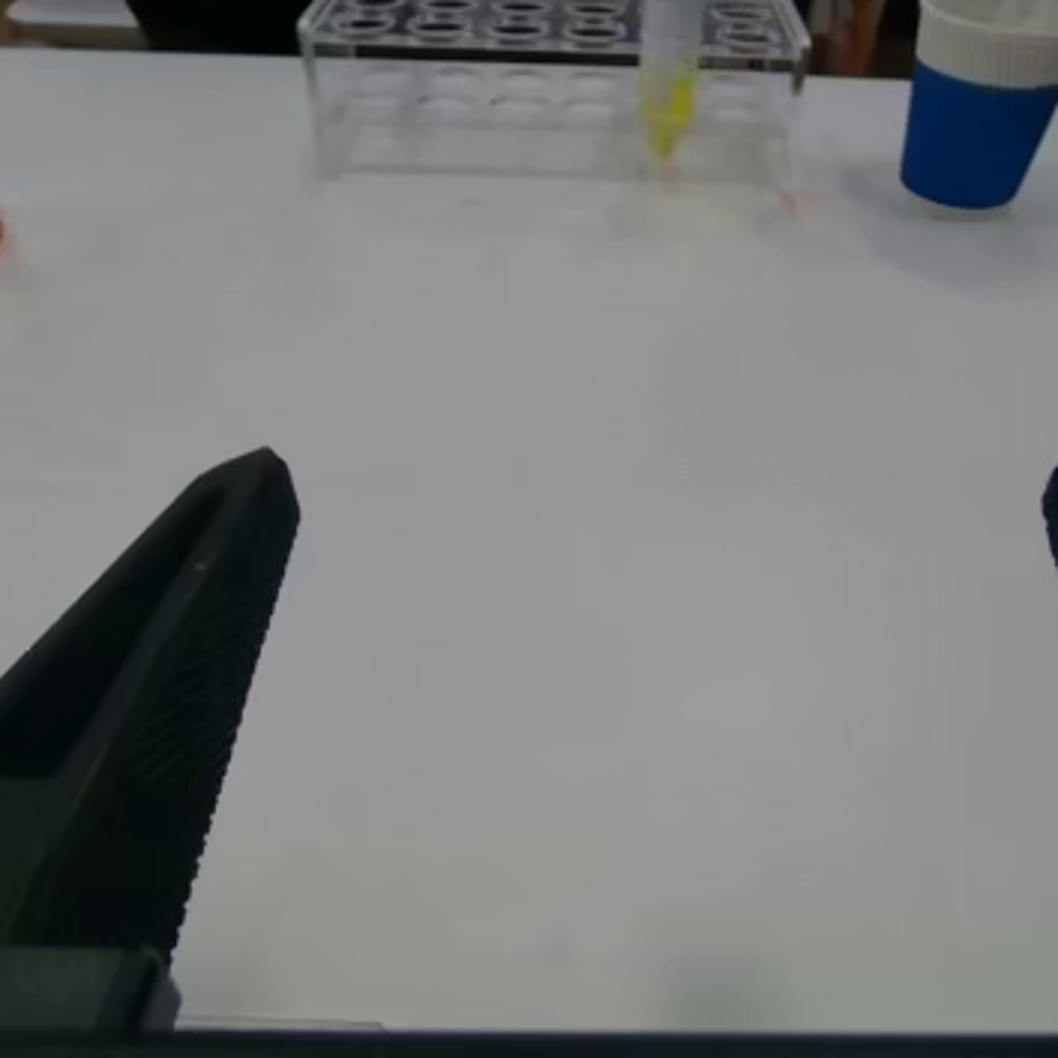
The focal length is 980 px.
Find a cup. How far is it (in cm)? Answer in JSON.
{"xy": [1002, 37], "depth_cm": 41.6}
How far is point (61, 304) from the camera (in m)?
0.406
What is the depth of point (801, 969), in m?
0.219
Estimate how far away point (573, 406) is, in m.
0.366
